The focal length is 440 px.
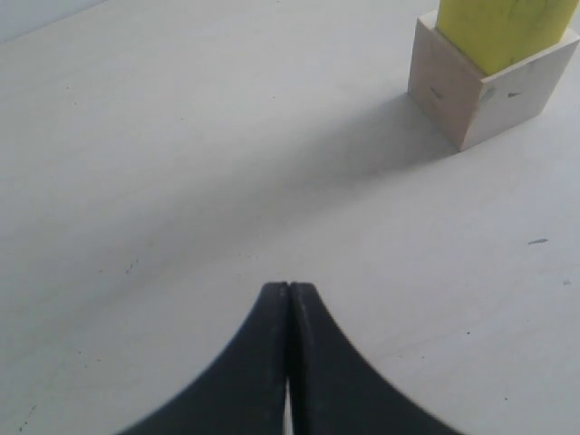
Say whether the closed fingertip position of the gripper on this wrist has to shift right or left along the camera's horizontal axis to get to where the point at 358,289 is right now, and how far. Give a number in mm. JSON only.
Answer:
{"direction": "right", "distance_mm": 49}

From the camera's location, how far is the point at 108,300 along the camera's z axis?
0.344 meters

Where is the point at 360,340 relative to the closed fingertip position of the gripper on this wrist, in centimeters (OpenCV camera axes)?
(4.7, 6.5, 18.4)

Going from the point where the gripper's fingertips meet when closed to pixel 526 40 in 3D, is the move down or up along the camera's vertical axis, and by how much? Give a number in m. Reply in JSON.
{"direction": "up", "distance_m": 0.132}

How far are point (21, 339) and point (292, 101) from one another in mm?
295

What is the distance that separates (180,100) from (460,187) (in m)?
0.272

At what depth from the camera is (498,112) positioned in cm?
34.1

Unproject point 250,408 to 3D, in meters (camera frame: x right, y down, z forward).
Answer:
(-0.005, 0.030, 0.064)

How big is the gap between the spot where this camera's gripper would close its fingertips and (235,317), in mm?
215

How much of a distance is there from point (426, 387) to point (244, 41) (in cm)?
36.5

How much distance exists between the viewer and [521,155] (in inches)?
14.10

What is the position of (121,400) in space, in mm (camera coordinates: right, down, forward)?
(-113, 138, 306)

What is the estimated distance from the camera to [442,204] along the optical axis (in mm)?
346

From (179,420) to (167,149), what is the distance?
372mm

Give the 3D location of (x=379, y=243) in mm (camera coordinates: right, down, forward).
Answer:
(69, 35, 337)

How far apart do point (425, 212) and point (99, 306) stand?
260 millimetres

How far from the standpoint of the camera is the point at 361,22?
46.1 centimetres

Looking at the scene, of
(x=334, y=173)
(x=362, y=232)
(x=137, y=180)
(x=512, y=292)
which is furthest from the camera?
(x=137, y=180)

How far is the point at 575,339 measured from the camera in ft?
0.941

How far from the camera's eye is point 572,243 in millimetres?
318

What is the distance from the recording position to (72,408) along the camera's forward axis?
1.010 ft

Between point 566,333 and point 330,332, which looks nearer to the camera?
point 330,332

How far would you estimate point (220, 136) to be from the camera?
1.349 feet

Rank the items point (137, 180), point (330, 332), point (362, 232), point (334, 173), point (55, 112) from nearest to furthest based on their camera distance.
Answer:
1. point (330, 332)
2. point (362, 232)
3. point (334, 173)
4. point (137, 180)
5. point (55, 112)

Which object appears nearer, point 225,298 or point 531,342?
point 531,342

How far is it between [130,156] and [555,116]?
1.209 feet
